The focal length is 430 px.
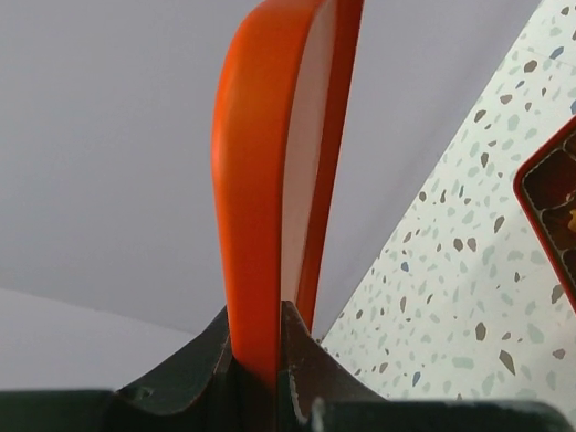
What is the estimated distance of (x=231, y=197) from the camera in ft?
0.221

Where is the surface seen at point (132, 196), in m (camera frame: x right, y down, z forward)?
(-0.222, -0.028, 0.613)

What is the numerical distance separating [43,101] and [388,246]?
508 millimetres

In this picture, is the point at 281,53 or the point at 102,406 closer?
the point at 102,406

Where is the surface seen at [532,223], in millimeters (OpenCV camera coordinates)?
(197, 6, 345)

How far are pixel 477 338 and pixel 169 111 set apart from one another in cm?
44.9

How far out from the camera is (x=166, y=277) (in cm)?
69.4

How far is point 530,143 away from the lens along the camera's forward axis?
0.453 meters

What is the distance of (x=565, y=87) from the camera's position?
0.432 m

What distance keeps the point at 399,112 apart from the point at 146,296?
491mm

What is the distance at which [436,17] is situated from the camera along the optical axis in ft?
1.754

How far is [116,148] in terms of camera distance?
22.69 inches

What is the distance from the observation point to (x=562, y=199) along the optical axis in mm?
349

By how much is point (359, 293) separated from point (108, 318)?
0.425 m

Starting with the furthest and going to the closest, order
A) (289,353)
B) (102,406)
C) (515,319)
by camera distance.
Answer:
1. (515,319)
2. (289,353)
3. (102,406)

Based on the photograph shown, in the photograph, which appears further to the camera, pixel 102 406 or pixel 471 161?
pixel 471 161

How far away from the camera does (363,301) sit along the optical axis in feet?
2.214

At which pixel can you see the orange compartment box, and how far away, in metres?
(574, 256), 0.316 metres
